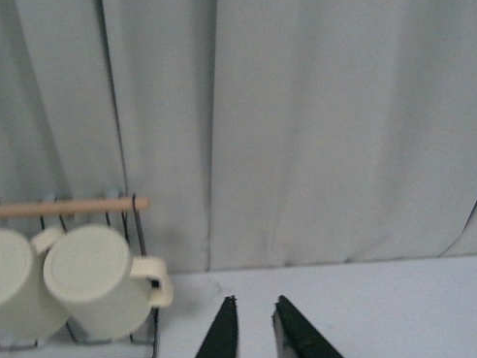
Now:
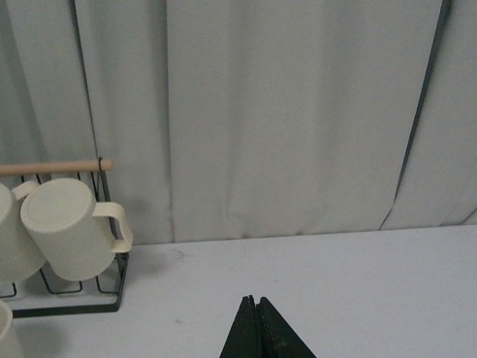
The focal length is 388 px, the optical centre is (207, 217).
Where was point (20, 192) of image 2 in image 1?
[42, 243]
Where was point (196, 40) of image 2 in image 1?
[252, 51]
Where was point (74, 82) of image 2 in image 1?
[100, 103]
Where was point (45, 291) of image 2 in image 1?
[69, 340]
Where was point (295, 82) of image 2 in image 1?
[367, 100]
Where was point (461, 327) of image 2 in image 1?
out of view
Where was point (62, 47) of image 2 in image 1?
[87, 61]
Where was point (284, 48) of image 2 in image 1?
[359, 60]
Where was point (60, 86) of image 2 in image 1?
[84, 108]
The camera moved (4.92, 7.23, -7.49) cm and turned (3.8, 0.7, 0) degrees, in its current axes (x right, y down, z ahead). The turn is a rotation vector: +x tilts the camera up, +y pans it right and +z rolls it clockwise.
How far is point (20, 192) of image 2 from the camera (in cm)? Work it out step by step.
Same point in image 1: (42, 243)
Lens distortion: small
With the camera's turn undone = (42, 243) rotated by (-3.8, -0.7, 0) degrees = (35, 269)
Parallax in y = 269 - 192 = 77 px
Pixels from centre = 269 - 217 = 52 px
Depth = (focal length * move down - pixels from centre * move ahead) / parallax = (388 * 7.23 - 52 * (-7.49)) / 77 = (2805.24 - (-389.48)) / 77 = 3194.72 / 77 = 41.5 cm
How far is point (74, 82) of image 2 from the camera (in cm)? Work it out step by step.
Same point in image 1: (100, 103)
Lens distortion: small
With the camera's turn undone = (100, 103) rotated by (-3.8, -0.7, 0) degrees = (97, 130)
Parallax in y = 130 - 82 = 48 px
Pixels from centre = 130 - 217 = -87 px
Depth = (focal length * move down - pixels from centre * move ahead) / parallax = (388 * 7.23 - (-87) * (-7.49)) / 48 = (2805.24 - 651.63) / 48 = 2153.61 / 48 = 44.9 cm
